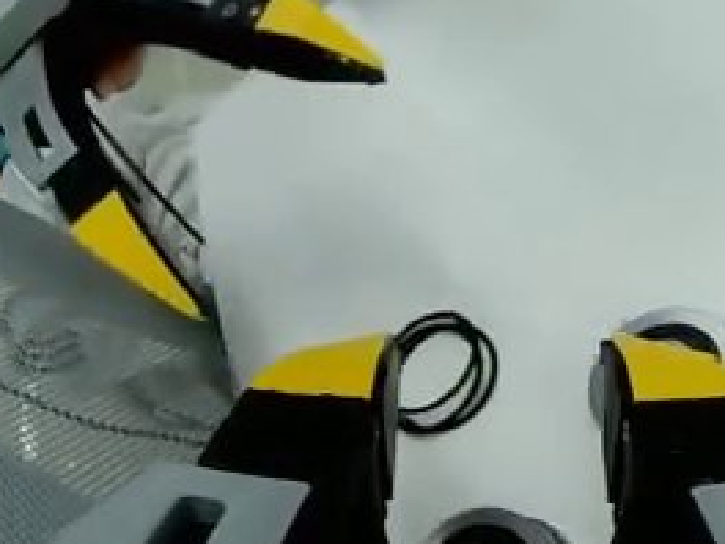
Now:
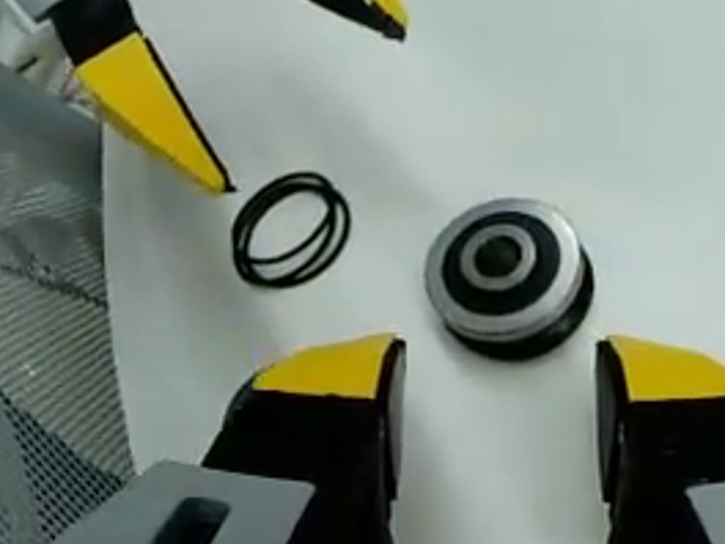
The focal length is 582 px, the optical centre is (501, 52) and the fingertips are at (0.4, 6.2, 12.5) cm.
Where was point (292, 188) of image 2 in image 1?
[428, 331]
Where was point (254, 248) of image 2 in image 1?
[404, 397]
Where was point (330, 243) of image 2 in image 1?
[481, 382]
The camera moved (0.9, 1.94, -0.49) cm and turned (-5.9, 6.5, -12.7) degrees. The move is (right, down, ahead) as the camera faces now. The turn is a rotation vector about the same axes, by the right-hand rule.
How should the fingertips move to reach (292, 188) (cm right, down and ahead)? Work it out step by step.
Same point in image 1: (428, 331)
Lens distortion: too large to triangulate
Depth ≈ 20.3 cm
Right of the camera ≈ -7.8 cm
Down from the camera ≈ 5.1 cm
From the fingertips = (right, down, depth) - fingertips = (-7.8, 5.1, 20.3) - (0.4, 6.2, 12.5) = (-8.2, -1.1, 7.8) cm
Would the fingertips close on that exact spot? no
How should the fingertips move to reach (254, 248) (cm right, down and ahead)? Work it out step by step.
Same point in image 1: (404, 397)
Lens distortion: too large to triangulate
Depth ≈ 18.6 cm
Right of the camera ≈ -8.8 cm
Down from the camera ≈ 7.0 cm
From the fingertips = (right, down, depth) - fingertips = (-8.8, 7.0, 18.6) - (0.4, 6.2, 12.5) = (-9.2, 0.8, 6.1) cm
Would the fingertips close on that exact spot? no
